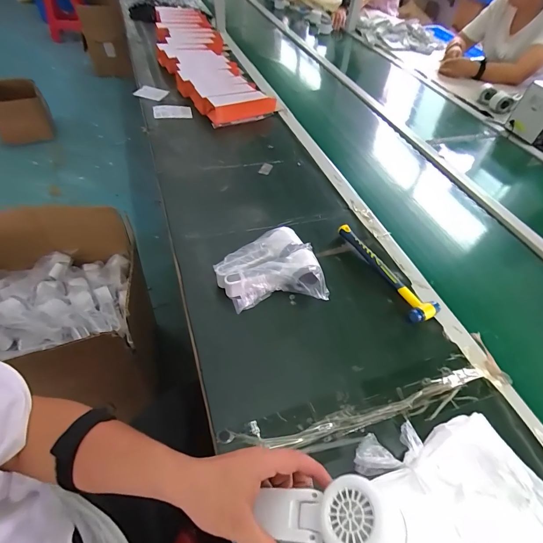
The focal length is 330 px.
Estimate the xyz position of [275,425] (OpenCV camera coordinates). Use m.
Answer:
(0.006, 0.207, 0.444)

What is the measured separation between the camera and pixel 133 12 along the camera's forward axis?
1658 mm

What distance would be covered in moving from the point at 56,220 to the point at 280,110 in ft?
2.42

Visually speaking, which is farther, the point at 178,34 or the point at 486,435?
the point at 178,34

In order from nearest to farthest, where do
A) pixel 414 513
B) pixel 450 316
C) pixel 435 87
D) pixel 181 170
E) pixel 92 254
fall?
1. pixel 414 513
2. pixel 450 316
3. pixel 181 170
4. pixel 92 254
5. pixel 435 87

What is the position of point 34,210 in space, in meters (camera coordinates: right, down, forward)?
(-0.664, -0.171, 0.927)

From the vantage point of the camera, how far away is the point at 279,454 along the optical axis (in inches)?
12.50

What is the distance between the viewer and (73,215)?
94.3cm

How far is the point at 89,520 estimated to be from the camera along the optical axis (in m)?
0.45

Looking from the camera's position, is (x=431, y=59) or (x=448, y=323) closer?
(x=448, y=323)

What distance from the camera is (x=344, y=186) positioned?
81.9 centimetres

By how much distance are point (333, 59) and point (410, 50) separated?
20.06 inches

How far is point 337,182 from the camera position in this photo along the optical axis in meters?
0.83

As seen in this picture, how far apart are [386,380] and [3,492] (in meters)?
0.48

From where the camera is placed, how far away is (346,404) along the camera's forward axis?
1.542ft

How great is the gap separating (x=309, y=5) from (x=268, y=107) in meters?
1.68

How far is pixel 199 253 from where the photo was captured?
0.67 m

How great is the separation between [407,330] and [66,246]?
98.2cm

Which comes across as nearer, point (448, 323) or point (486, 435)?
point (486, 435)

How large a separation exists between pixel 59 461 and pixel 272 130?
91.0 cm

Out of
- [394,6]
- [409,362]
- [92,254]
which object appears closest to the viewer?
[409,362]

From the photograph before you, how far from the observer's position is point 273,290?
0.56m

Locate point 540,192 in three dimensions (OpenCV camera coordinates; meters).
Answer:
(1.084, -0.319, 1.334)
